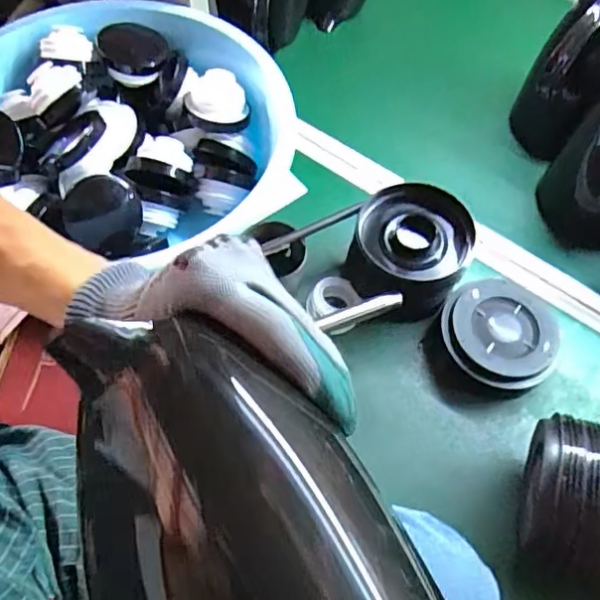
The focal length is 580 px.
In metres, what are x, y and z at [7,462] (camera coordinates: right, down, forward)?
(-0.252, 0.140, 0.498)

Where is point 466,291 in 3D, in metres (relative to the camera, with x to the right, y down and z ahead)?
(0.175, -0.009, 0.605)

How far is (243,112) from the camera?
2.129 ft

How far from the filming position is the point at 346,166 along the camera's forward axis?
2.600 ft

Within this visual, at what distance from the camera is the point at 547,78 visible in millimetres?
642

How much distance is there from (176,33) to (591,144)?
1.608 feet

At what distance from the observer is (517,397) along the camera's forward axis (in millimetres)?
603

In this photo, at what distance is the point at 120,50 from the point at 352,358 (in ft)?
1.471

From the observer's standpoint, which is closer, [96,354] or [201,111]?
[96,354]

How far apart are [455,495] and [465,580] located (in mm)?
145

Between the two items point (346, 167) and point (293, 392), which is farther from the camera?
point (346, 167)

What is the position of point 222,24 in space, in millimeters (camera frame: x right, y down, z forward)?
(-87, -307, 642)

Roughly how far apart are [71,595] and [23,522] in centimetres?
6.4

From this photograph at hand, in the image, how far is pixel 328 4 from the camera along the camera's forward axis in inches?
33.09

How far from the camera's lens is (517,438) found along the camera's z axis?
0.583 meters

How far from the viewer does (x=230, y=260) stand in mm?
261

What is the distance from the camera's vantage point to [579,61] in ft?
2.194

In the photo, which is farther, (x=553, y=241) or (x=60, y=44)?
(x=553, y=241)

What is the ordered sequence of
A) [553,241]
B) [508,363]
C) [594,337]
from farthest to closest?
1. [553,241]
2. [594,337]
3. [508,363]

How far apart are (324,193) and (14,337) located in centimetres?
40.0

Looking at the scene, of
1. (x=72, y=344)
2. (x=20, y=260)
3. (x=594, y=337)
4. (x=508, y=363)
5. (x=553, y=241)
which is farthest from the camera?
(x=553, y=241)

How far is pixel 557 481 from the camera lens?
0.467 m

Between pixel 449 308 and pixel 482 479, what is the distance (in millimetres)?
172
